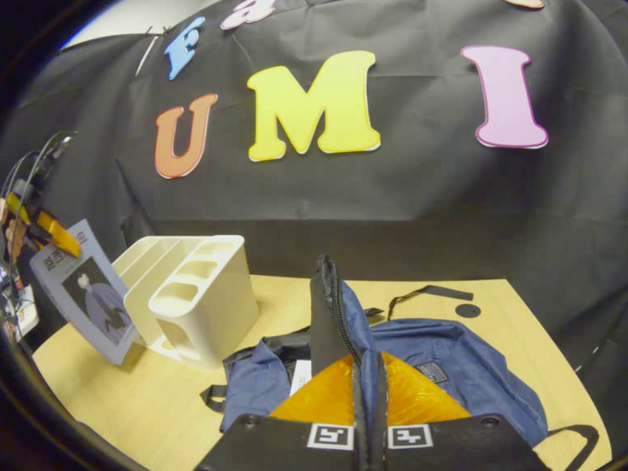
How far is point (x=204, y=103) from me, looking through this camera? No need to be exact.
73 centimeters
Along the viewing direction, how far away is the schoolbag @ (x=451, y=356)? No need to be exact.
32 centimeters
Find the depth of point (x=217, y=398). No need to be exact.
31 centimeters
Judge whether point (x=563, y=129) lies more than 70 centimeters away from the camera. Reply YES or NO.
NO
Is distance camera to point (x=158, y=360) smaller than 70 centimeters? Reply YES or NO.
YES
